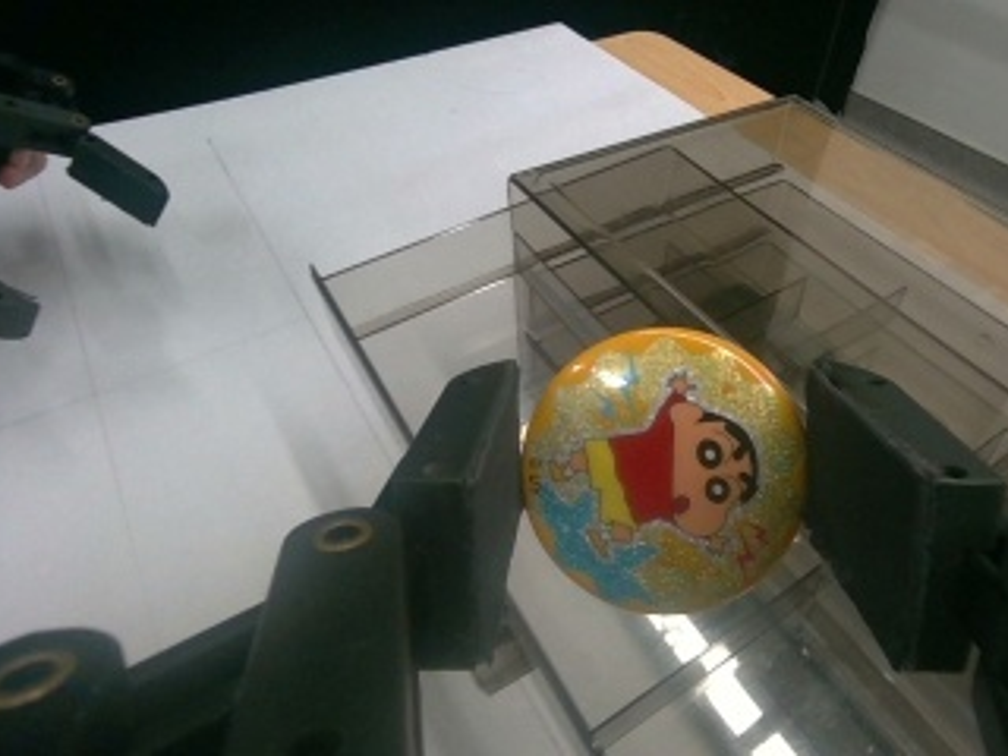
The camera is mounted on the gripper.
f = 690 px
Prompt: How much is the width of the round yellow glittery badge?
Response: 0.037 m

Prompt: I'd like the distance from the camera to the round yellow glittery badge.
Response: 0.085 m

